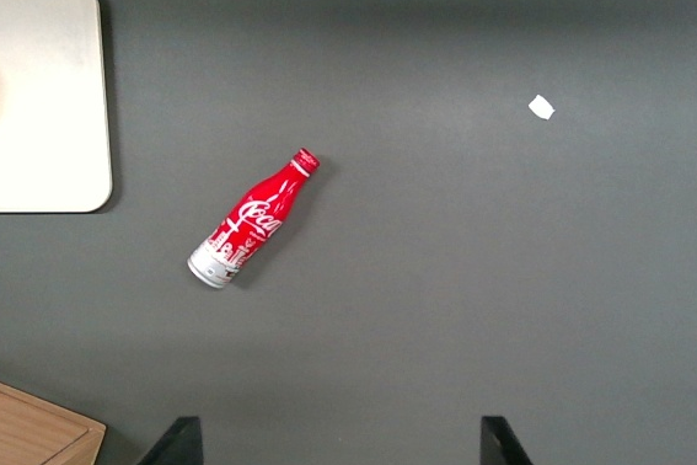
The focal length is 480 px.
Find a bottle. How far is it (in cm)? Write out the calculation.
Pixel: (263, 209)
Opposite edges: (200, 278), (312, 156)
Size in the image = sqrt((312 - 200)^2 + (278 - 156)^2) = 166 px
Physical size ≈ 18.7 cm
Depth = focal length * physical size / size in the image = 480 * 18.7 / 166 = 54.1 cm
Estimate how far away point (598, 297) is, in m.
0.579
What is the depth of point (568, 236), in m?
0.572
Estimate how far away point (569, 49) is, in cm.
54.8
